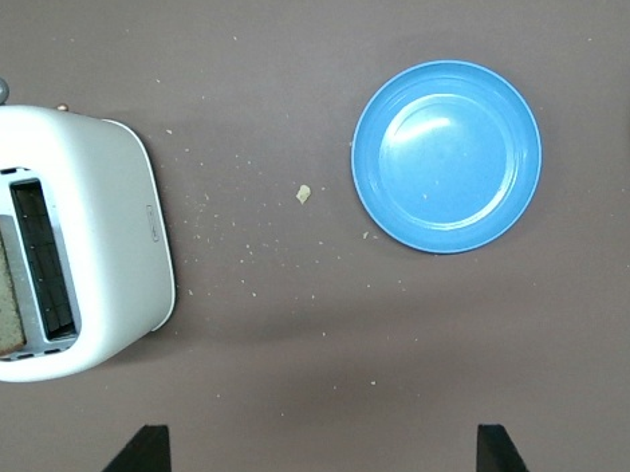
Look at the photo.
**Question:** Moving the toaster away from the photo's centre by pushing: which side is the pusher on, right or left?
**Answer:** right

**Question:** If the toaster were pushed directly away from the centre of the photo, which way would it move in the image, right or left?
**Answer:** left

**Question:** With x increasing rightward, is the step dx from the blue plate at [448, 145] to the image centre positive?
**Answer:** no

